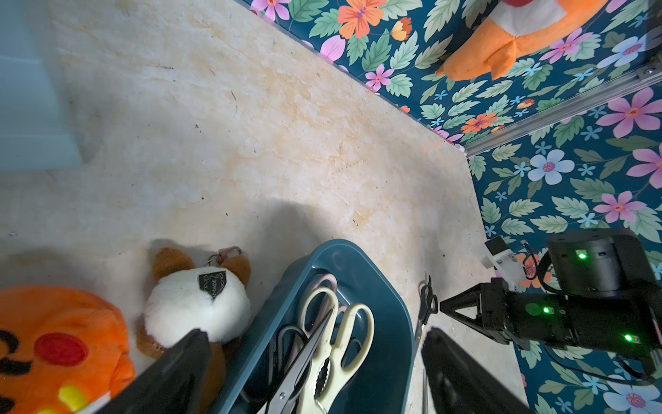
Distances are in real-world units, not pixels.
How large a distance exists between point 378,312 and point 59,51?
367 millimetres

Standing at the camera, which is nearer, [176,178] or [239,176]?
[176,178]

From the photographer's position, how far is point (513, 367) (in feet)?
1.832

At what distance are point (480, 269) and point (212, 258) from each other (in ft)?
2.116

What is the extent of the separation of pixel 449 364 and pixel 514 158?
2.784 ft

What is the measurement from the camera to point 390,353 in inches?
9.58

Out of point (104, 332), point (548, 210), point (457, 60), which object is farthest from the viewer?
point (548, 210)

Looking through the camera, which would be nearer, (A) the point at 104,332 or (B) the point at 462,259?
(A) the point at 104,332

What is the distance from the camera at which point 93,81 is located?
0.190 m

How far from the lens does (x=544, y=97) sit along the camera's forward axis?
1.968 feet

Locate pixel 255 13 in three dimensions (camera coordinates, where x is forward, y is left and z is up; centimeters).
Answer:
(33.3, 9.4, 26.4)

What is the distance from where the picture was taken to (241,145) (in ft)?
0.847

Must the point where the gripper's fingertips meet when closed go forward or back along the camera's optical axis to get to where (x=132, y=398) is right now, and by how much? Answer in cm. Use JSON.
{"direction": "back", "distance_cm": 4.4}

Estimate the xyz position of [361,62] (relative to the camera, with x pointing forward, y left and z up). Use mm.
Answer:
(453, -81, 269)

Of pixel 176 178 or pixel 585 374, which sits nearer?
pixel 176 178

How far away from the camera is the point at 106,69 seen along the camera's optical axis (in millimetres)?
198

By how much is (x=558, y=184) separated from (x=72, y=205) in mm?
939

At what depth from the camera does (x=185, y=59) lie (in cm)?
24.4

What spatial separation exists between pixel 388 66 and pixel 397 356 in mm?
476

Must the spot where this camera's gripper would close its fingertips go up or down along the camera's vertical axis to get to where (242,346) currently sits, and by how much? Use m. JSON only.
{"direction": "down", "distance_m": 0.047}

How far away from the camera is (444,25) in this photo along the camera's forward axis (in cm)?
40.3

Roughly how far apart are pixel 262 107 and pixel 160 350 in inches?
9.87

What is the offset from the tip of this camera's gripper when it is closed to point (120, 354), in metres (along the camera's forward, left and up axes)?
(0.033, 0.112, -0.025)

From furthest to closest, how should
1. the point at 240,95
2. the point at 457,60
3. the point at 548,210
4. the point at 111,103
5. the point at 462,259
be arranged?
the point at 548,210, the point at 462,259, the point at 457,60, the point at 240,95, the point at 111,103

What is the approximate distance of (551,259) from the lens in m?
0.261

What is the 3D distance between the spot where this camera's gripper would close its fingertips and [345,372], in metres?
0.151

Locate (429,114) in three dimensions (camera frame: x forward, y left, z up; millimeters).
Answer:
(613, -289, 235)
